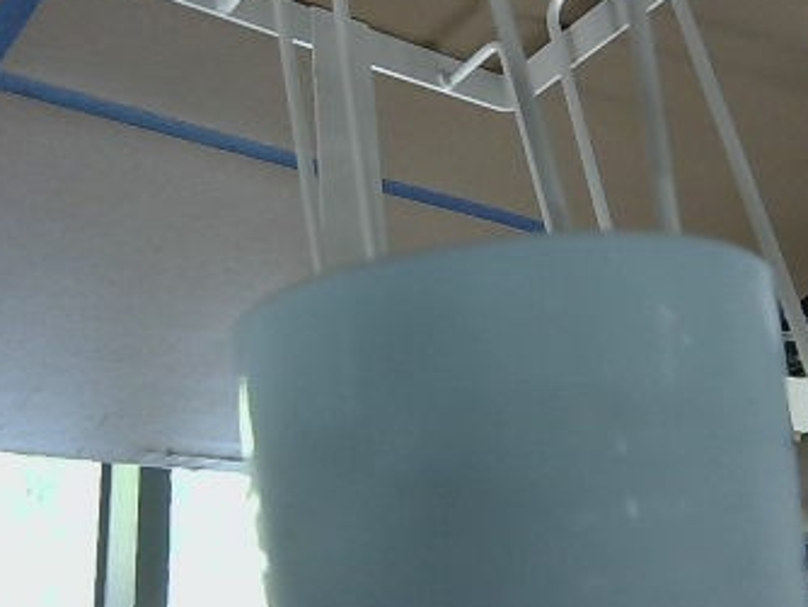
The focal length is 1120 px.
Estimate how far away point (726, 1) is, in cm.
34.7
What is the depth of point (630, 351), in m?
0.107
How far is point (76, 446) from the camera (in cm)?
69.5
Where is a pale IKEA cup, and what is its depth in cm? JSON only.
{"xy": [526, 463], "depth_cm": 10.3}
